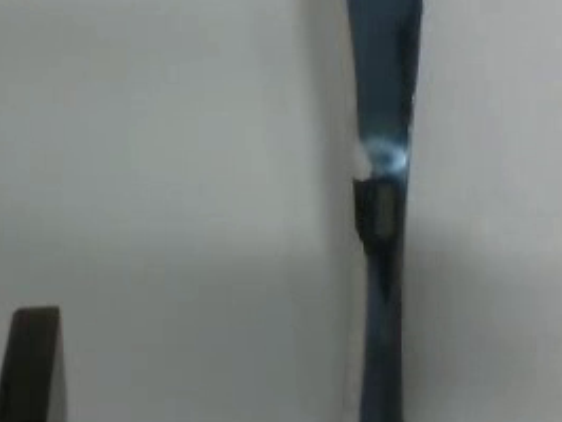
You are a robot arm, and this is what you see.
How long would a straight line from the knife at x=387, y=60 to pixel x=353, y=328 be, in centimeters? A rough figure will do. Roughly 6cm.
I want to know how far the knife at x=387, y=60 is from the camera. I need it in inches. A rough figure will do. It's 10in away.
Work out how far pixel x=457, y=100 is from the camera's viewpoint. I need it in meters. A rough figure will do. Close to 0.26m.
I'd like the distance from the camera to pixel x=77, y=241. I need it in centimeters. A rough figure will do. 28cm, roughly.
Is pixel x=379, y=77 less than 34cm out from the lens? yes
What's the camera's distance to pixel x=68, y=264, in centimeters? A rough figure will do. Estimated at 28cm.
